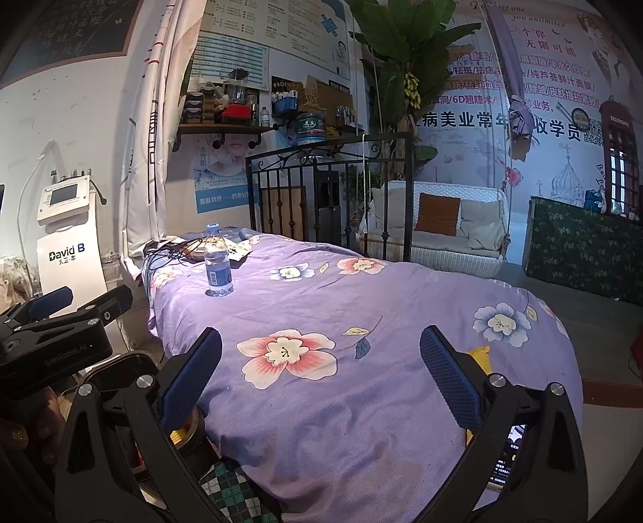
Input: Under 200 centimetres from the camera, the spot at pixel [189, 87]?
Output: Yes
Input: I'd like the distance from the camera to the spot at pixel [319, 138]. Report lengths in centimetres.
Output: 184.1 centimetres
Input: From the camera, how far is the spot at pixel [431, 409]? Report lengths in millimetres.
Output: 243 millimetres
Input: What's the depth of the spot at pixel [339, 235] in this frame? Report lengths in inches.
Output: 82.9 inches
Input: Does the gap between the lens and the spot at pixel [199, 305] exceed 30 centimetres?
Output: Yes
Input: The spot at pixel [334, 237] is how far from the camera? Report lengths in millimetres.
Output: 2023 millimetres
